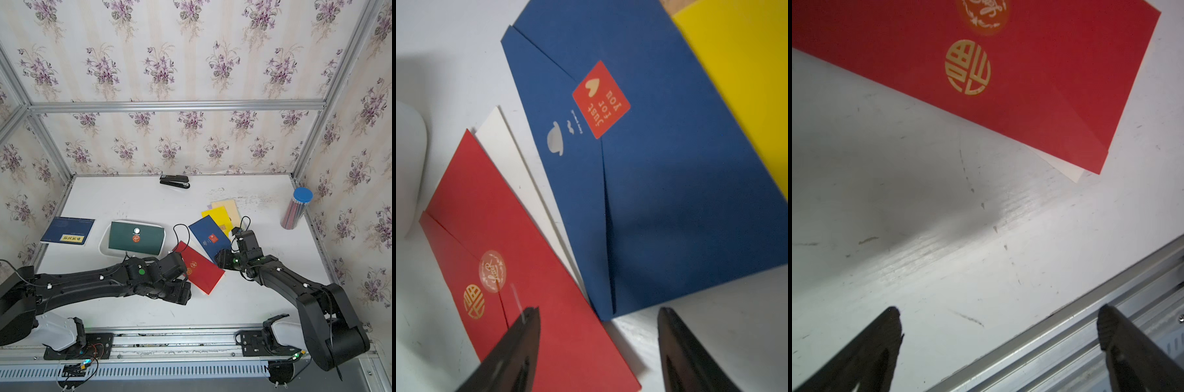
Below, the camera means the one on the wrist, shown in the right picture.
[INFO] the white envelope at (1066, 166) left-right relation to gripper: Right.
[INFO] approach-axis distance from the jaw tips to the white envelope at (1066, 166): 0.088 metres.
